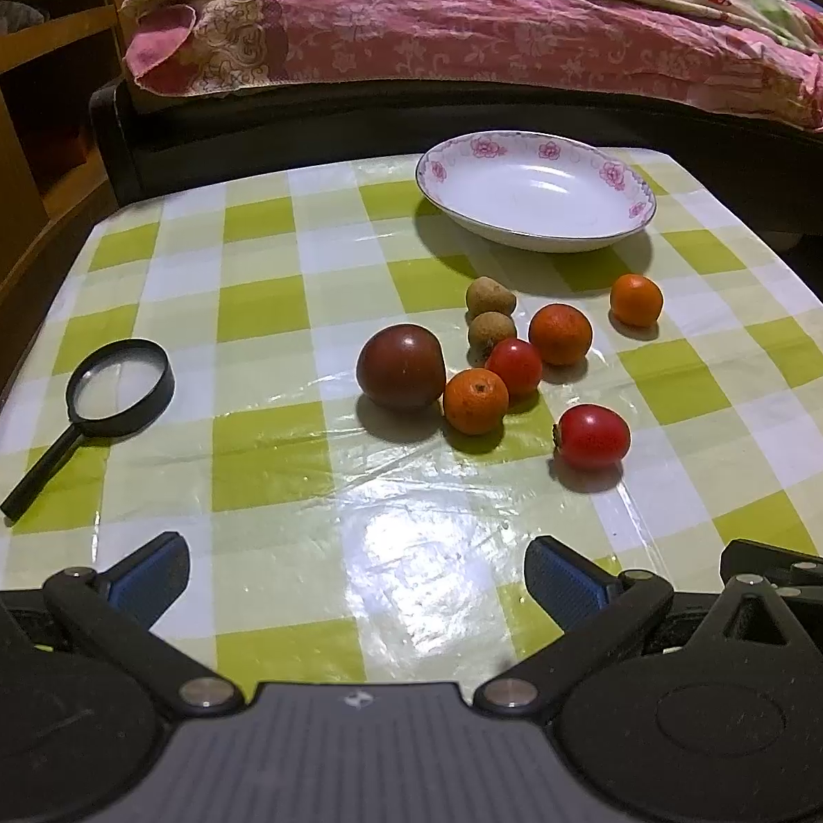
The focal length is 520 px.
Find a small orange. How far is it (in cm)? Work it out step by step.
Location: (474, 402)
Edge pixels: (476, 368), (476, 434)
Apparent size = 434 − 368 = 66 px
Real size ≈ 3.0 cm
Depth = focal length × real size / apparent size = 520 × 3.0 / 66 = 23.6 cm
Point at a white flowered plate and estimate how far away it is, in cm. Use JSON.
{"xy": [520, 189], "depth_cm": 37.7}
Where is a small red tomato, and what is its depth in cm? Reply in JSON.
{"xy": [590, 436], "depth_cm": 20.8}
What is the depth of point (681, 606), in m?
0.080
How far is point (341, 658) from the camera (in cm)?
17.7
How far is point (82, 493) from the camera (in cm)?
22.9
